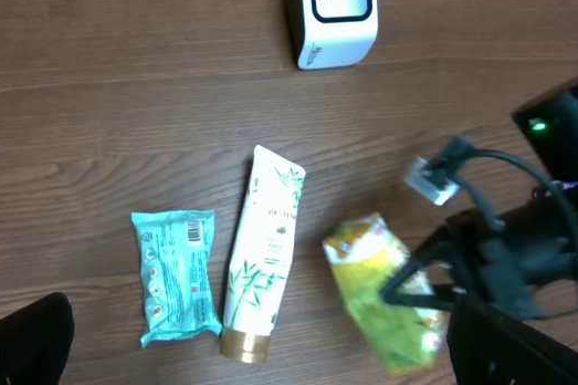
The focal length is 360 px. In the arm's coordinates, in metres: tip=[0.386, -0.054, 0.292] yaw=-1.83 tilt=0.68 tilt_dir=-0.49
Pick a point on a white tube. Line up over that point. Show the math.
White tube: pixel (261, 256)
Where the gripper would land: (203, 276)
Error right in the image ≈ 0.057 m
Error up in the image ≈ 0.019 m
Image right, in the arm's axes = (cos(yaw), sin(yaw)) = (cos(-1.83), sin(-1.83)) = (-0.256, -0.967)
Image up, in the arm's axes = (-sin(yaw), cos(yaw)) = (0.967, -0.256)
Move = error right · image right + error up · image up = 0.057 · (-0.256, -0.967) + 0.019 · (0.967, -0.256) = (0.004, -0.060) m
New position = tip + move = (0.386, -0.054) + (0.004, -0.060) = (0.390, -0.114) m
Distance to move = √(0.004² + (-0.060)²) = 0.060 m
Lined up already (within 0.02 m)? 0.060 ≥ 0.02, so no
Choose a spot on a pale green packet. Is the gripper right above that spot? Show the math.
Pale green packet: pixel (176, 233)
Where the gripper would land: (203, 276)
Error right in the image ≈ -0.028 m
Error up in the image ≈ 0.041 m
Image right, in the arm's axes = (cos(yaw), sin(yaw)) = (cos(-1.83), sin(-1.83)) = (-0.256, -0.967)
Image up, in the arm's axes = (-sin(yaw), cos(yaw)) = (0.967, -0.256)
Move = error right · image right + error up · image up = -0.028 · (-0.256, -0.967) + 0.041 · (0.967, -0.256) = (0.047, 0.017) m
New position = tip + move = (0.386, -0.054) + (0.047, 0.017) = (0.433, -0.037) m
Distance to move = √(0.047² + 0.017²) = 0.050 m
Lined up (within 0.02 m)? 0.050 ≥ 0.02, so no
